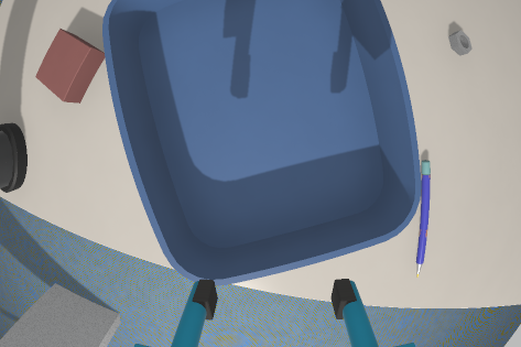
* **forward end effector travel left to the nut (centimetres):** 12.5
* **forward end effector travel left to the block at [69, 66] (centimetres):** 7.8
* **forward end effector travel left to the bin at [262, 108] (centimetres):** 10.7
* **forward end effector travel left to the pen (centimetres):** 10.2
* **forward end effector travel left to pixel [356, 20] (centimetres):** 10.7
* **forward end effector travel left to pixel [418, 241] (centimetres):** 10.5
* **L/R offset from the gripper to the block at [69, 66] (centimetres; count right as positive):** -18.5
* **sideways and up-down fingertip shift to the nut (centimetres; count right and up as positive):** [19.9, 18.8]
